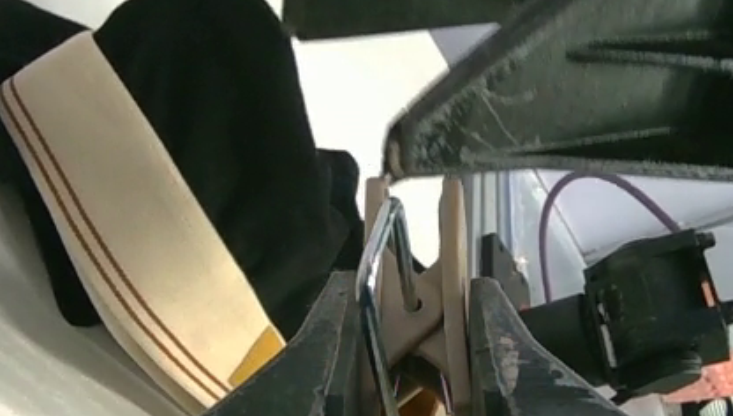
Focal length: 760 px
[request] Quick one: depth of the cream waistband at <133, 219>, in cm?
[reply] 20.7 centimeters
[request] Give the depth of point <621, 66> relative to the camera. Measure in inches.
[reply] 5.5 inches
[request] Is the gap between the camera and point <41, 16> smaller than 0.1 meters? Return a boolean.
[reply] false
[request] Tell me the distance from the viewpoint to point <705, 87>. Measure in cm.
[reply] 15.1 centimeters
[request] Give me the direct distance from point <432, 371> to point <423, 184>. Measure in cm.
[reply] 37.6 centimeters
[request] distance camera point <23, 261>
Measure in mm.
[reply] 221 millimeters
